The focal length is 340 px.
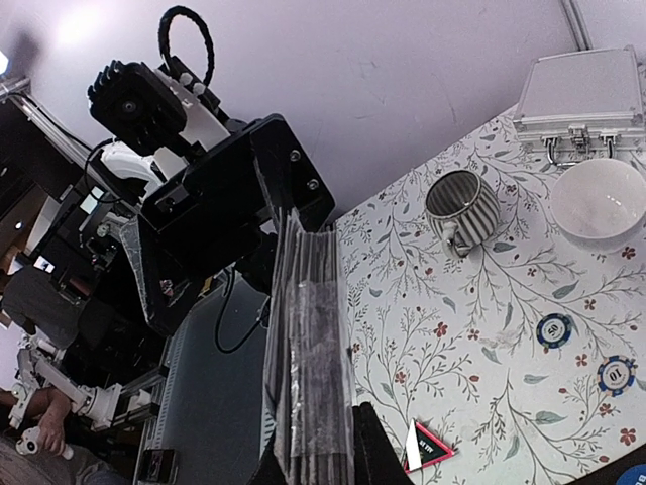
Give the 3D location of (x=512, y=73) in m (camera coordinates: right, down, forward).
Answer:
(0.388, -0.347, 0.582)

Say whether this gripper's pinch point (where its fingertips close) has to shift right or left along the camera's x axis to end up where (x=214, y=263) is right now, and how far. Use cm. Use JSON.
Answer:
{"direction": "left", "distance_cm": 7.5}

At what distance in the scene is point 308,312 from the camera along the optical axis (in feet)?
0.267

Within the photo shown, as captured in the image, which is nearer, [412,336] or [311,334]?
[311,334]

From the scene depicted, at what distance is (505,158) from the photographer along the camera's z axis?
502 millimetres

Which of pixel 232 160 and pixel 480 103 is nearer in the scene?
pixel 232 160

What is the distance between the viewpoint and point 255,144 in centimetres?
17.1

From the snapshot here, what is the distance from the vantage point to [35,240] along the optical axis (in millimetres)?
3584

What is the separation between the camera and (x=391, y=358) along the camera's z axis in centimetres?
42.3

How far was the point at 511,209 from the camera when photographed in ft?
1.434

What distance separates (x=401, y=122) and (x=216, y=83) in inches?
14.71

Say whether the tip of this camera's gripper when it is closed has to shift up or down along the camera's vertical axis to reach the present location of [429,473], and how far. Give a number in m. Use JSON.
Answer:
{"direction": "down", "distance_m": 0.189}

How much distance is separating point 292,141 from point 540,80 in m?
0.509

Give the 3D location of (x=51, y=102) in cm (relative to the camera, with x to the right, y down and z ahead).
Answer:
(-61.6, -31.3, 56.3)

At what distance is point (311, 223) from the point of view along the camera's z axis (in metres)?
0.189

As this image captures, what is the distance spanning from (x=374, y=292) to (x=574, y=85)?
0.458m

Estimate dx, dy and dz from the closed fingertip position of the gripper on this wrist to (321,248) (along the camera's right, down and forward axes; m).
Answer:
(-0.002, -0.050, 0.011)

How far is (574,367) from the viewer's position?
26.1 centimetres

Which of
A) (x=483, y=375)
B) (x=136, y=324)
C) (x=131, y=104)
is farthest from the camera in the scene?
(x=136, y=324)

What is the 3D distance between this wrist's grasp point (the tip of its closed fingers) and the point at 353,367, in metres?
0.381

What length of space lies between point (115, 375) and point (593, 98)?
3.267 meters

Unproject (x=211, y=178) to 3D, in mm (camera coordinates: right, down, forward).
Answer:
(-67, -37, 194)

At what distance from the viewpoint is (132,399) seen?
0.819m

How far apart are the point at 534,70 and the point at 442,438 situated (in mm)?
594

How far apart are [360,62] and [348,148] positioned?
0.180 meters

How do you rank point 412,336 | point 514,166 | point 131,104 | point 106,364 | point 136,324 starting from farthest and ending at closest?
point 136,324 → point 106,364 → point 514,166 → point 412,336 → point 131,104
